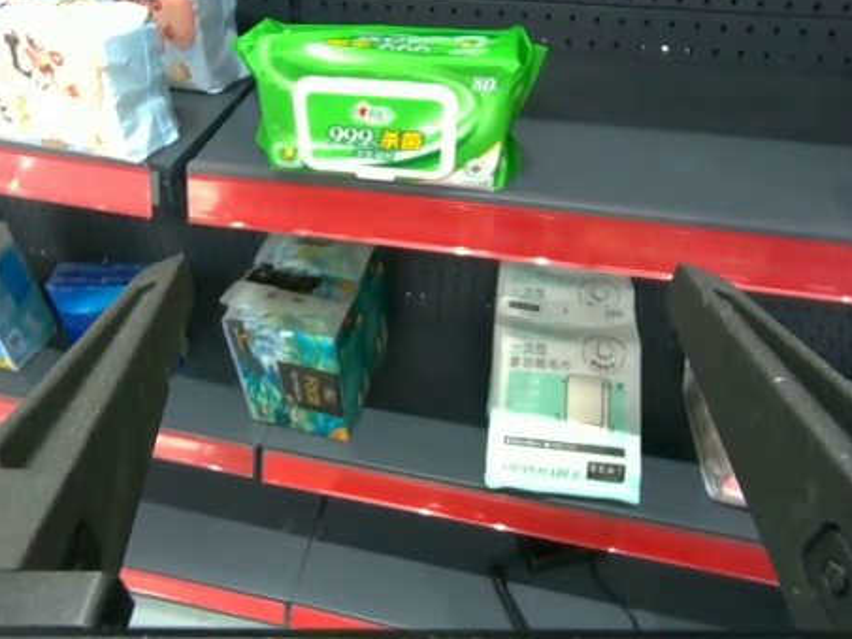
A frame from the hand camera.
Set the gripper width for the green wipes pack at x=387, y=100: how wide is it? A rough figure will do. Tell me briefly.
Answer: The estimated width of the green wipes pack at x=387, y=100 is 11cm.
If I'm looking through this camera, how far away is the green wipes pack at x=387, y=100? A rough figure will do. Tell me briefly.
Answer: The green wipes pack at x=387, y=100 lies at roughly 42cm from the camera.
Along whichever side is longest, how long is the green wipes pack at x=387, y=100? A rough figure will do. Tell me briefly.
Answer: Measured end to end, the green wipes pack at x=387, y=100 is approximately 18cm.
